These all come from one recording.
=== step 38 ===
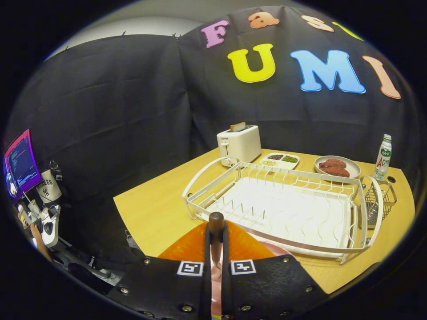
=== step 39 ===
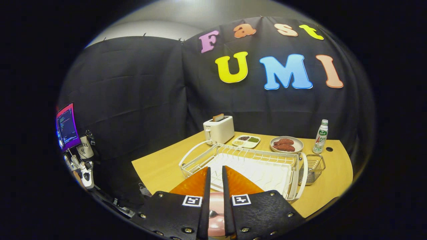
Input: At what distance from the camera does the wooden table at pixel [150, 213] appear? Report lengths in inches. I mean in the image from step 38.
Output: roughly 14.4 inches
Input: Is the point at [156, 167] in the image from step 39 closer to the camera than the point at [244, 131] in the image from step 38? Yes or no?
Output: yes
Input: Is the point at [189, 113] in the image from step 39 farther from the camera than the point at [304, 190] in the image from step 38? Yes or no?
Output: yes
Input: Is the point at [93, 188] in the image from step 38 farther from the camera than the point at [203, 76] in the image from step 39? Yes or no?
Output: no
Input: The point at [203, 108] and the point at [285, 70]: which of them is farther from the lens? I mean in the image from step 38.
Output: the point at [203, 108]
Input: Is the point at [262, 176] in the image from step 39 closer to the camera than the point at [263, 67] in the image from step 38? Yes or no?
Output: yes
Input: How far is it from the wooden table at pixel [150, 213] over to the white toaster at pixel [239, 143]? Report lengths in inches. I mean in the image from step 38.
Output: roughly 16.8 inches
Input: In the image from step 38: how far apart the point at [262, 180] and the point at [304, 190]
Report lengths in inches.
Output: roughly 5.9 inches
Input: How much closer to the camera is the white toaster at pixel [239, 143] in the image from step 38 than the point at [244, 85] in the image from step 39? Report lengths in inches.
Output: 9.3 inches
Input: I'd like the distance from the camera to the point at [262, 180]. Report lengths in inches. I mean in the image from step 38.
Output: roughly 18.0 inches
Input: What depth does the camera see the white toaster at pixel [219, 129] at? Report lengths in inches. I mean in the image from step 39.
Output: roughly 24.9 inches
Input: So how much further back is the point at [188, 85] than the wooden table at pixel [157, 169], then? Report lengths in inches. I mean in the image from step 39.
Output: roughly 27.4 inches
